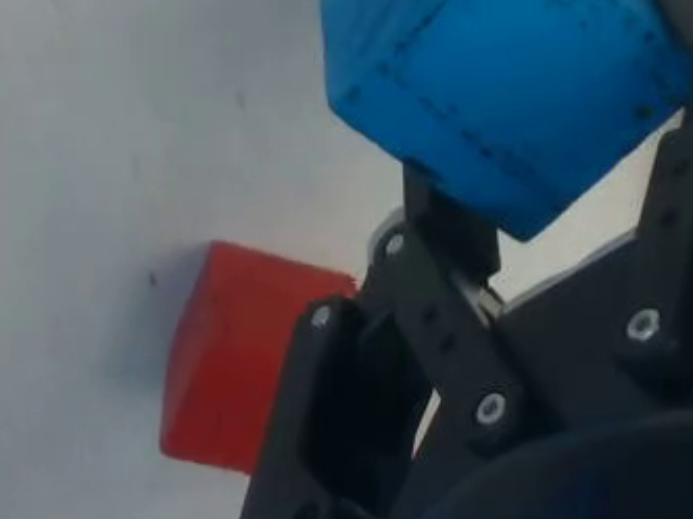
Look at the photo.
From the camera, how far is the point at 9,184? 38.0 centimeters.
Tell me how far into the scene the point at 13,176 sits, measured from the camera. The depth is 37.8 centimeters.
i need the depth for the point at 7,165 37.6 centimeters, roughly.
